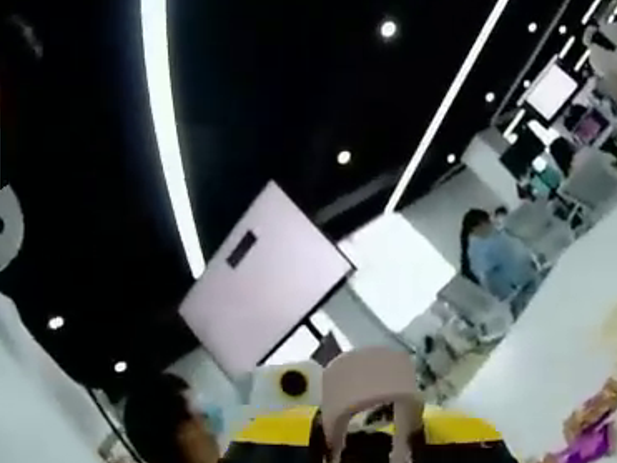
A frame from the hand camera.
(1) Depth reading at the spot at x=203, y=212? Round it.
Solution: Around 129 inches.
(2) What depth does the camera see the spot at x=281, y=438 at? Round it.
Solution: About 3 inches.
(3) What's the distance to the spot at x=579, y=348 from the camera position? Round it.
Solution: Roughly 16 inches.
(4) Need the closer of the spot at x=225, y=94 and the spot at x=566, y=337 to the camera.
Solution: The spot at x=566, y=337, by the look of it.
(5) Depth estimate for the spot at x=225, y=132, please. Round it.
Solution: That's 108 inches.
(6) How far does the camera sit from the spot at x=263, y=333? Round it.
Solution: The camera is 41 inches from the spot at x=263, y=333.
